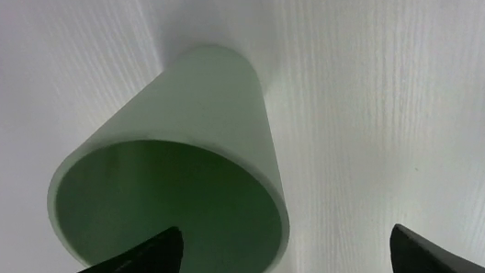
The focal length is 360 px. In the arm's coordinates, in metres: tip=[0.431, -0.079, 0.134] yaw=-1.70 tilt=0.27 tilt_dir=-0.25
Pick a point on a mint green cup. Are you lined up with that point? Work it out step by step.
Mint green cup: pixel (172, 214)
Where the gripper would land: (283, 232)
Gap right in the picture ≈ -0.056 m
Gap up in the picture ≈ -0.015 m (as if seen from straight overhead; perspective puts the point's pixel above the landing spot)
Picture right, in the arm's axes = (cos(yaw), sin(yaw)) = (cos(-1.70), sin(-1.70)) = (-0.129, -0.992)
Picture up, in the arm's axes = (-sin(yaw), cos(yaw)) = (0.992, -0.129)
Move = gap right · picture right + gap up · picture up = -0.056 · (-0.129, -0.992) + (-0.015) · (0.992, -0.129) = (-0.008, 0.057) m
Target = tip + move = (0.431, -0.079) + (-0.008, 0.057) = (0.423, -0.022) m
Distance to move = √((-0.008)² + 0.057²) = 0.058 m
Lined up (within 0.02 m)? 0.058 ≥ 0.02, so no
